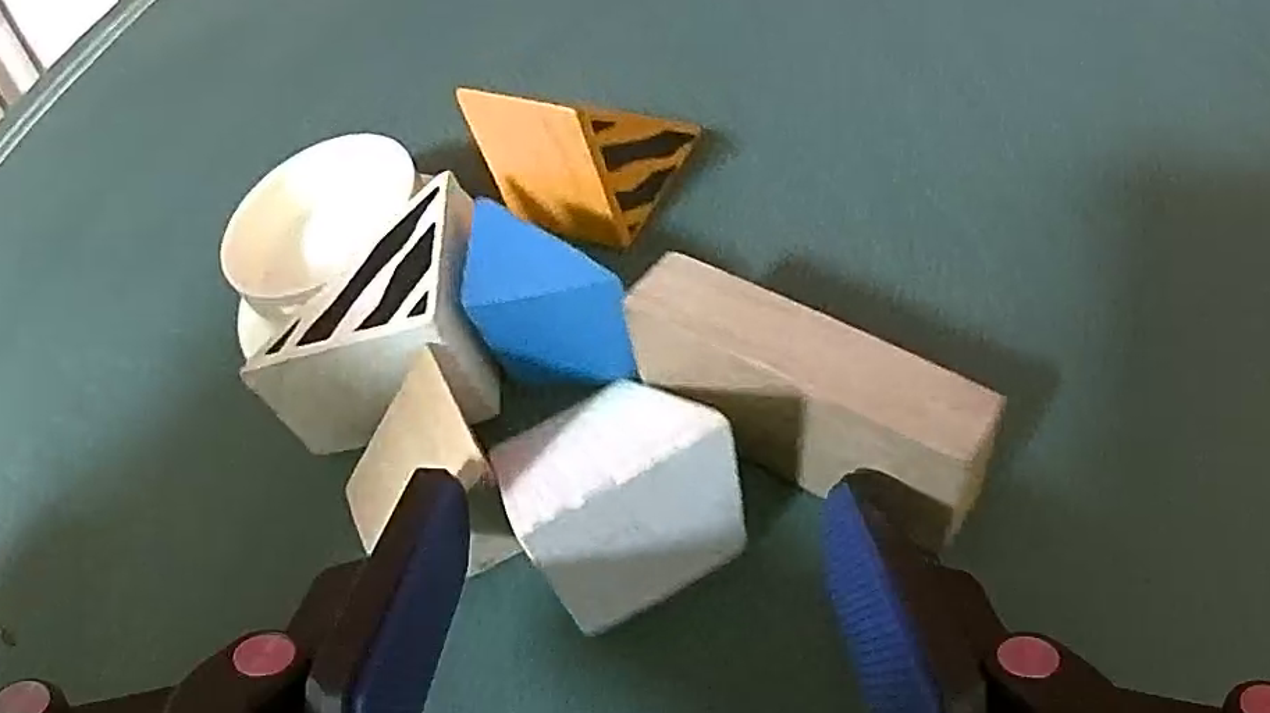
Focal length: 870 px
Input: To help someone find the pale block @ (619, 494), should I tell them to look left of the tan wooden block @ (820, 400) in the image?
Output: Yes
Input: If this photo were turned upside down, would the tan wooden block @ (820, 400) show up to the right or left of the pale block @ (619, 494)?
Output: Left
